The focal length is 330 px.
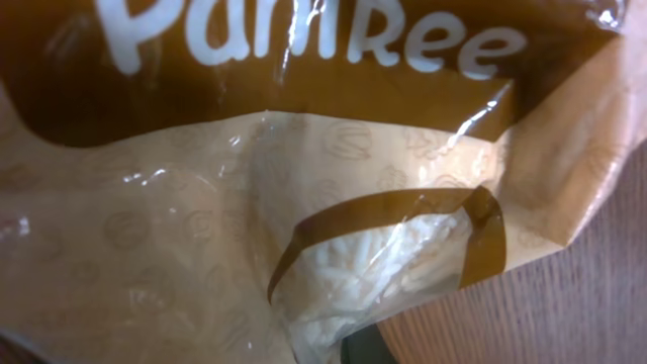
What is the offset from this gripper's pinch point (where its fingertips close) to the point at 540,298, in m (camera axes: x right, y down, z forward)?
(0.076, 0.006, 0.017)

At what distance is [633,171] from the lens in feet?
0.318

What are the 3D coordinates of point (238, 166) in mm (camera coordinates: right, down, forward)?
(-22, -4, 86)

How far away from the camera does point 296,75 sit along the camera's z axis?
0.266ft

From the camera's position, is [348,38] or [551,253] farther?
[551,253]

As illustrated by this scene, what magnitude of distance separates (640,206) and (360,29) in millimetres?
104

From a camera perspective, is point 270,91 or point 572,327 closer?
point 270,91

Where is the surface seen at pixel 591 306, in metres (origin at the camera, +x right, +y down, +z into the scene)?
(0.096, 0.045, 0.115)

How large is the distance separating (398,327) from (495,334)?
0.121 ft

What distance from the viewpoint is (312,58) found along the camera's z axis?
0.080m

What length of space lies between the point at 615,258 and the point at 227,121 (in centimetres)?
13.1

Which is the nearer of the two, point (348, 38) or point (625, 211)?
point (348, 38)

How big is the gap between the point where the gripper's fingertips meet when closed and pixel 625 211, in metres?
0.099

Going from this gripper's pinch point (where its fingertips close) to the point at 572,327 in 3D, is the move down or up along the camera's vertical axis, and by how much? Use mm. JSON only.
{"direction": "down", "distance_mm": 18}

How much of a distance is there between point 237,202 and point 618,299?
0.445ft

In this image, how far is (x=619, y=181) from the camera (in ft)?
0.321

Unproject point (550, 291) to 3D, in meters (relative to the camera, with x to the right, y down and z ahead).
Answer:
(0.079, 0.038, 0.111)

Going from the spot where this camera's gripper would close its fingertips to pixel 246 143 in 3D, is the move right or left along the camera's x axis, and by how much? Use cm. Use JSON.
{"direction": "left", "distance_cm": 1.9}

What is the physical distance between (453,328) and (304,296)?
0.065 metres

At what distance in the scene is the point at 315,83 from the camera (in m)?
0.083

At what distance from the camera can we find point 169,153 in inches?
3.24

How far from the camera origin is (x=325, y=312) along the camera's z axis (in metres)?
0.075

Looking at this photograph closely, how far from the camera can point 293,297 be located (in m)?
0.080

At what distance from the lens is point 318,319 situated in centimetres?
7.4

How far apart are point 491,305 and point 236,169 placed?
96mm
